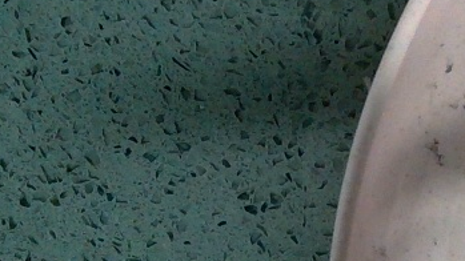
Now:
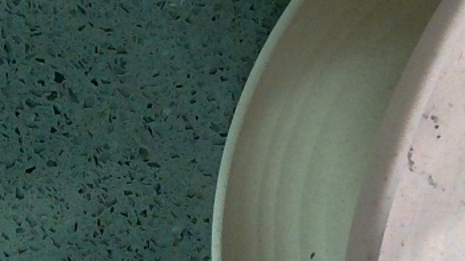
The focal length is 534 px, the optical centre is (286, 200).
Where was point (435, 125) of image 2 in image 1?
moved
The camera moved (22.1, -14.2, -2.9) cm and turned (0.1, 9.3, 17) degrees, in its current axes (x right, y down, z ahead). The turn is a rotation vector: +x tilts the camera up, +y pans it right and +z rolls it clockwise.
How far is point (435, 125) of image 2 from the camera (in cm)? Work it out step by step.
In image 1: it moved, so can't triangulate
Depth by eye ≈ 10.8 cm
